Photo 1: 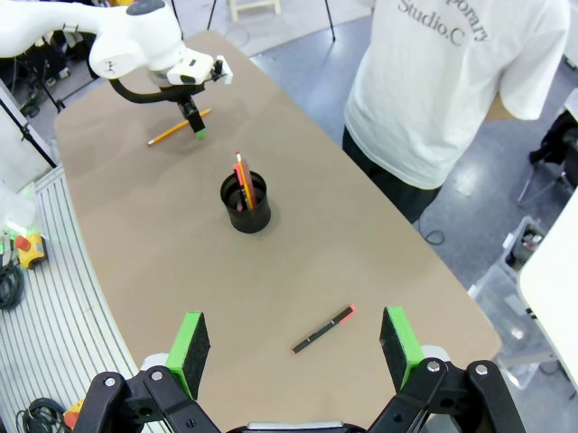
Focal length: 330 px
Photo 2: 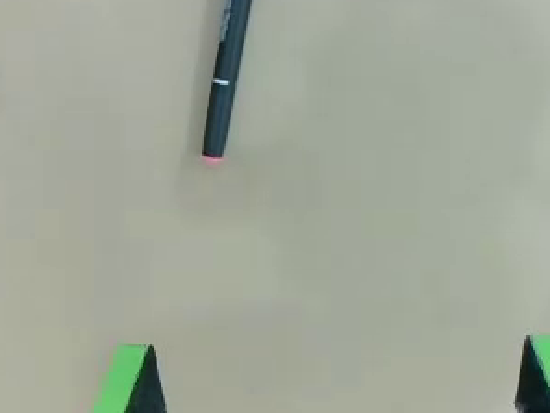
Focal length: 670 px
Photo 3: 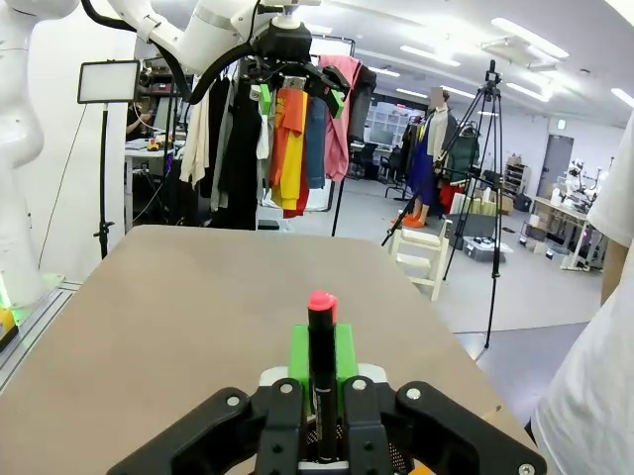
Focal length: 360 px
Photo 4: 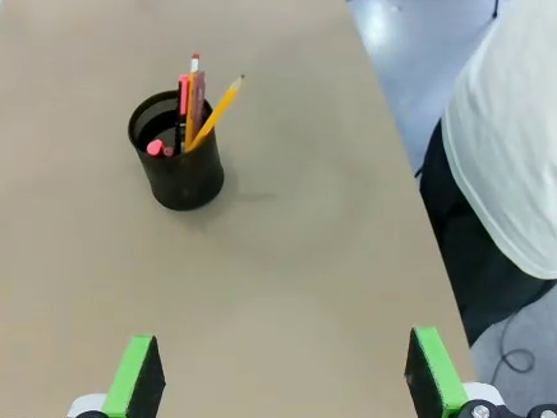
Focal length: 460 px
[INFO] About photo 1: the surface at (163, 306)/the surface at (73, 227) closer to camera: surface at (163, 306)
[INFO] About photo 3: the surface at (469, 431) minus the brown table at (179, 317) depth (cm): -40
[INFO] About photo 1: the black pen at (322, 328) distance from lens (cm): 55
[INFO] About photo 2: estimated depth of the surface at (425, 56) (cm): 28
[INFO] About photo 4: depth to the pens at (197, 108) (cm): 44
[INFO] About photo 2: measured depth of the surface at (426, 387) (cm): 34
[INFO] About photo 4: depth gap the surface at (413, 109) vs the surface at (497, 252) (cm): 118
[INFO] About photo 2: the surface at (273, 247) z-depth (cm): 31
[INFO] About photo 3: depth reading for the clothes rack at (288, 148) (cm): 173
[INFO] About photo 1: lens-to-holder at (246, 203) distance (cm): 60
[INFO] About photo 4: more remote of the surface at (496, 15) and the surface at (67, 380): surface at (496, 15)
